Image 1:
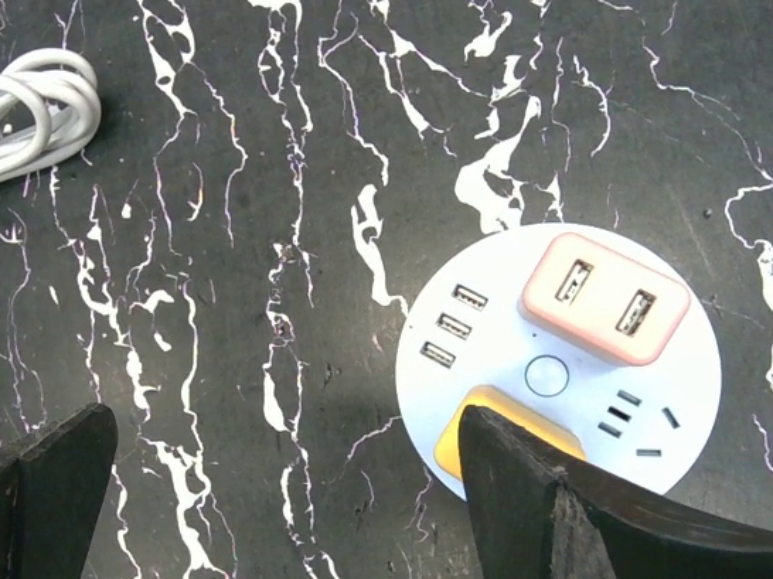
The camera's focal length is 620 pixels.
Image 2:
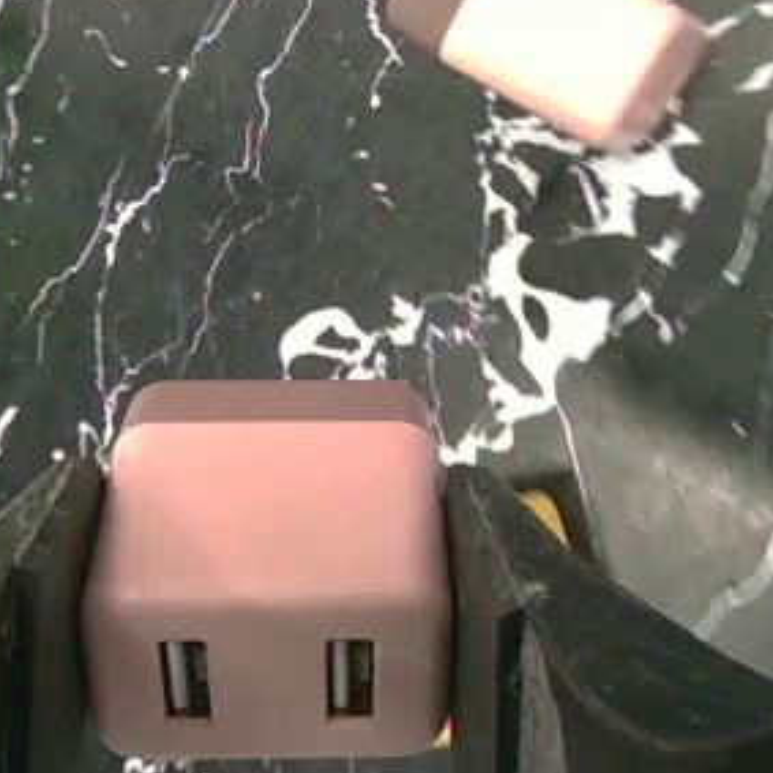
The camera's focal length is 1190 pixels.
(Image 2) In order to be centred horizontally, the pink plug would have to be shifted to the right.
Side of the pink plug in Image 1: right.
